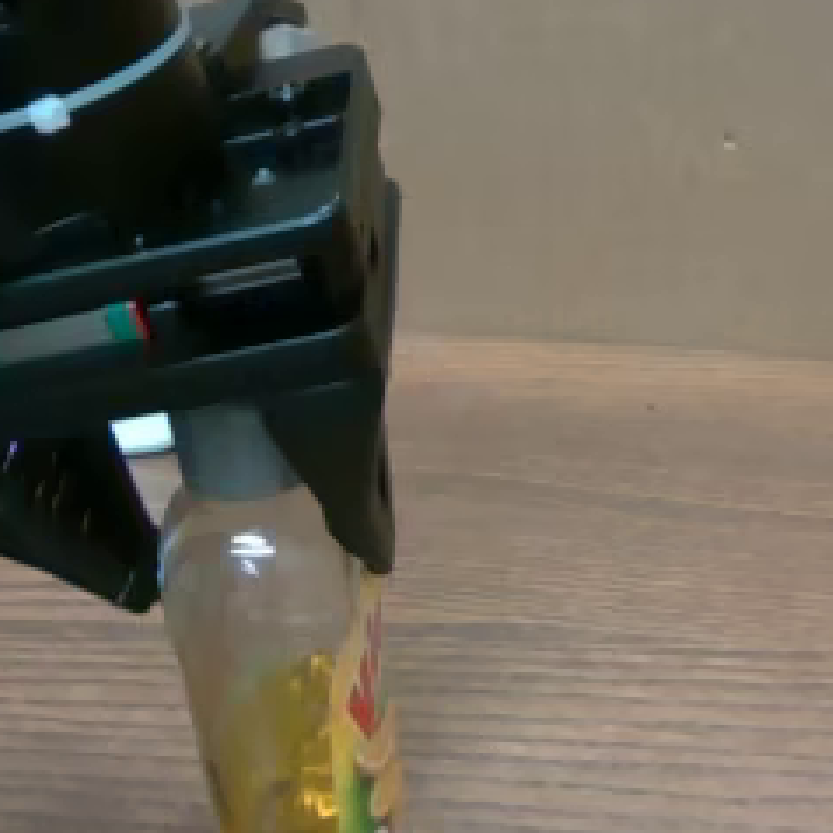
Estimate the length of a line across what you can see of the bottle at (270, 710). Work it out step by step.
Physical size ≈ 4.1 cm
Edge pixels: (193, 721), (387, 694)
Size in the image = √((387 − 193)² + (721 − 694)²) = 196 px
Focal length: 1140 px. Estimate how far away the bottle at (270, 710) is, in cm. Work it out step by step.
Depth = focal length × physical size / size in the image = 1140 × 4.1 / 196 = 23.8 cm
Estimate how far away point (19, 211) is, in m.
0.164
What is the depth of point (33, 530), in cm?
21.4
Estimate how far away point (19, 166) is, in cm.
16.0
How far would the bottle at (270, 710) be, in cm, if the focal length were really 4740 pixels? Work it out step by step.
Depth = focal length × physical size / size in the image = 4740 × 4.1 / 196 = 99.2 cm
